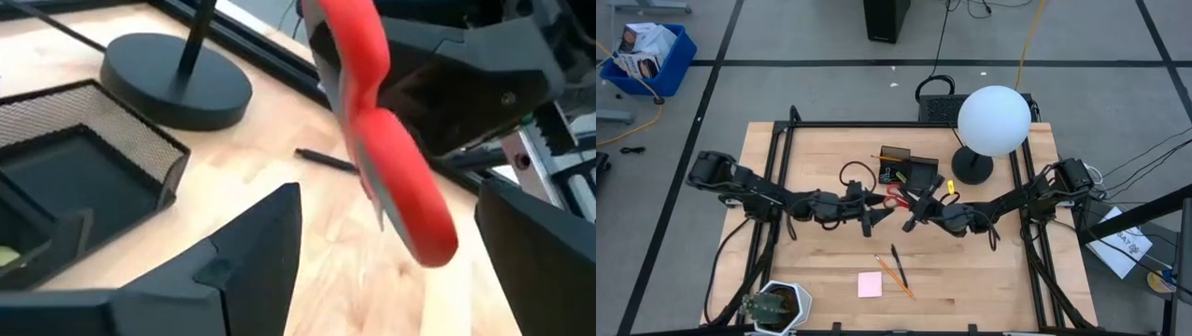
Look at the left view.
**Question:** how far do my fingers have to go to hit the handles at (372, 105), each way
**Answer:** 5 mm to the left, 27 mm up, 10 mm back

